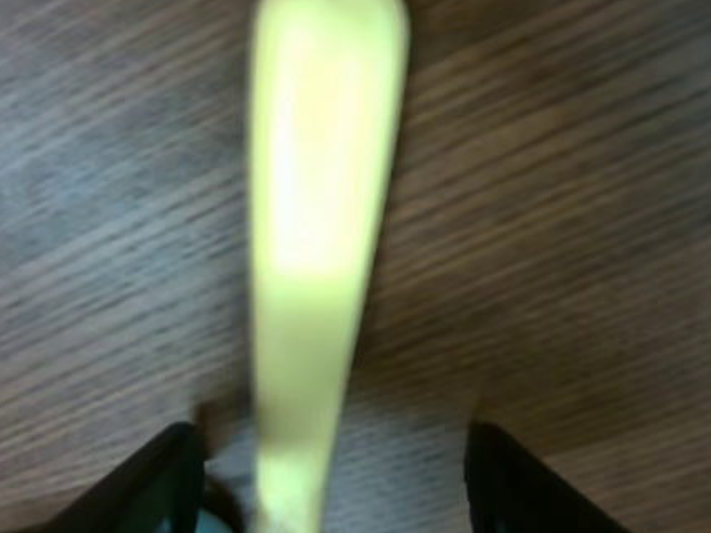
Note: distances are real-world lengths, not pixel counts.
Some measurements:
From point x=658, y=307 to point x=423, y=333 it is 4 centimetres.
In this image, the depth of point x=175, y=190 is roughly 9 centimetres.
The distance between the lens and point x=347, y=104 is 8 centimetres.
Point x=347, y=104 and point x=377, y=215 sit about 2 centimetres from each other.
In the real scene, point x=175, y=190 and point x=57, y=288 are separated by 3 centimetres, point to point.
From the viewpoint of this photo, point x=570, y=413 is 10 centimetres away.
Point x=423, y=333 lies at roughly 9 centimetres from the camera.
